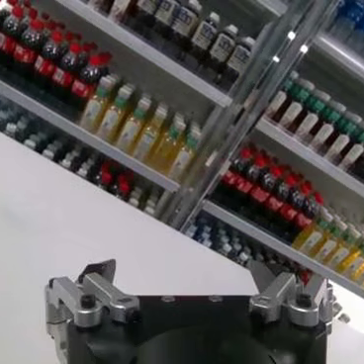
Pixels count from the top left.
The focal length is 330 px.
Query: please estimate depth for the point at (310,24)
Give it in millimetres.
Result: It's roughly 985 millimetres from the lens.
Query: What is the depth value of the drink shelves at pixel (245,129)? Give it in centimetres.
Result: Approximately 106.9 centimetres.
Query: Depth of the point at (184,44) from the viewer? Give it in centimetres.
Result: It's roughly 113.5 centimetres from the lens.
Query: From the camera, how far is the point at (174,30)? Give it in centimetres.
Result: Close to 111.6 centimetres.
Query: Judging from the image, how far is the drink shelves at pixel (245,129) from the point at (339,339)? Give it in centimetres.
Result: My estimate is 64.0 centimetres.
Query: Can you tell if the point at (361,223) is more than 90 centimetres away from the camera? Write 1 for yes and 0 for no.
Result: 1
